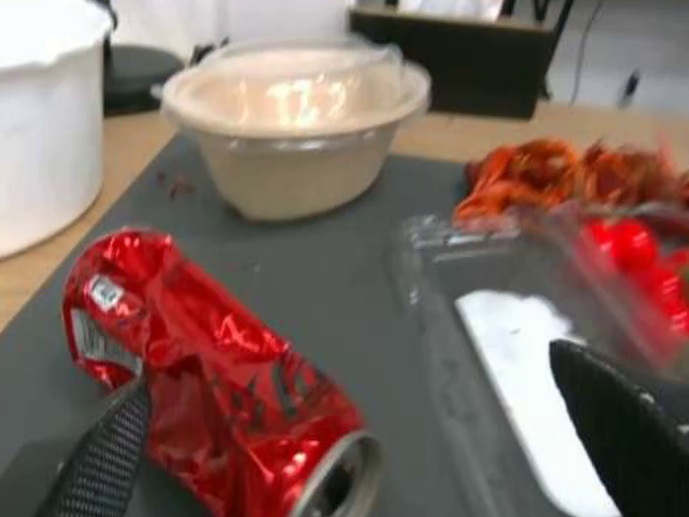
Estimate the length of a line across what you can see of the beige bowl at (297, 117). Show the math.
Real span ≈ 12.9 cm
Edges: (294, 44), (302, 217)
Span in the image = √((302 − 294)² + (217 − 44)²) = 173 px
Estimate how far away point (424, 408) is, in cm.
21.7
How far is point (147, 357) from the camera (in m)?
0.164
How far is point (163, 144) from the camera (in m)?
0.441
